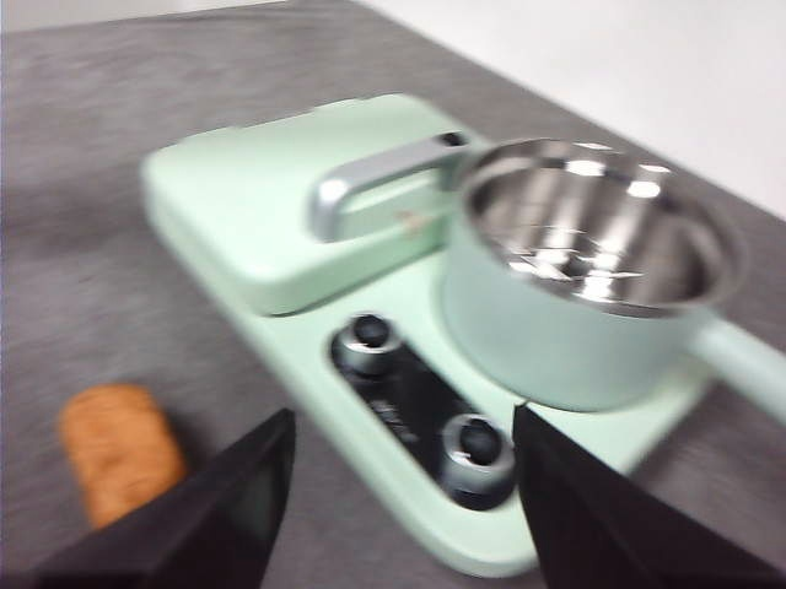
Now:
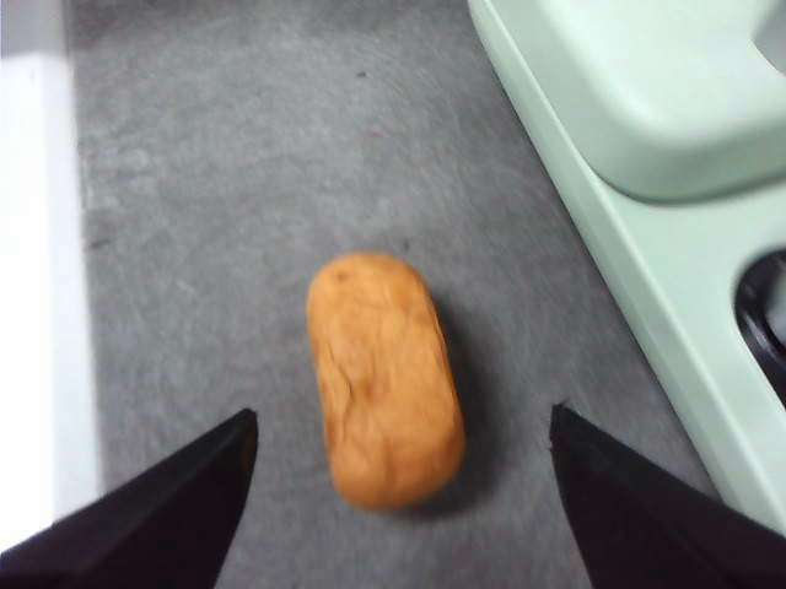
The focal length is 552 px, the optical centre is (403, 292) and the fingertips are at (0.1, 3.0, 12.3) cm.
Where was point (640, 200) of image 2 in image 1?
[279, 316]
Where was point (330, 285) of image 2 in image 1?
[74, 407]
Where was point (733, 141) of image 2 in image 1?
[304, 277]
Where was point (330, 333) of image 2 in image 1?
[78, 432]
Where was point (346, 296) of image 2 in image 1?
[87, 409]
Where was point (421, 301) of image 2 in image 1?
[145, 400]
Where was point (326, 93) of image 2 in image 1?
[56, 296]
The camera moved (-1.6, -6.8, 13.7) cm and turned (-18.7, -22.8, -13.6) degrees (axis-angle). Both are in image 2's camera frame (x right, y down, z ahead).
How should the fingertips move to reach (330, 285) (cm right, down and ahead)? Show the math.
In image 1: (74, 407)
Lens distortion: small
Corrected for the turn = (74, 407) rotated by (18.7, 22.8, 13.6) degrees = (330, 175)
Parallax in y = 175 - 285 = -110 px
Pixels from centre = 175 - 292 = -117 px
Depth = (focal length * move down - pixels from centre * move ahead) / parallax = (552 * (-6.8) - (-117) * 13.7) / (-110) = (-3753.6 - (-1602.9)) / (-110) = -2150.7 / (-110) = 19.6 cm
Right of the camera = (x - centre x) * depth / focal length = (330 - 403) * 19.6 / 552 = -2.6 cm
Down from the camera = (y - centre y) * depth / focal length = (285 - 292) * 19.6 / 552 = -0.2 cm
From the fingertips = (right, down, depth) - fingertips = (-2.6, -0.2, 19.6) - (0.1, 3.0, 12.3) = (-2.7, -3.2, 7.3) cm
Between the fingers? no
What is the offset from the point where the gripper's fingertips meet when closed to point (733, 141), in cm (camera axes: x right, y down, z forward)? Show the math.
In image 1: (304, 277)
Lens distortion: small
Corrected for the turn = (304, 277) rotated by (18.7, 22.8, 13.6) degrees = (558, 89)
Parallax in x = 558 - 733 = -175 px
Pixels from centre = 558 - 403 = 155 px
Depth = (focal length * move right - pixels from centre * move ahead) / parallax = (552 * (-1.6) - 155 * 13.7) / (-175) = (-883.2 - 2123.5) / (-175) = -3006.7 / (-175) = 17.2 cm
Right of the camera = (x - centre x) * depth / focal length = (733 - 403) * 17.2 / 552 = 10.3 cm
Down from the camera = (y - centre y) * depth / focal length = (141 - 292) * 17.2 / 552 = -4.7 cm
From the fingertips = (right, down, depth) - fingertips = (10.3, -4.7, 17.2) - (0.1, 3.0, 12.3) = (10.2, -7.7, 4.9) cm
Between the fingers? no
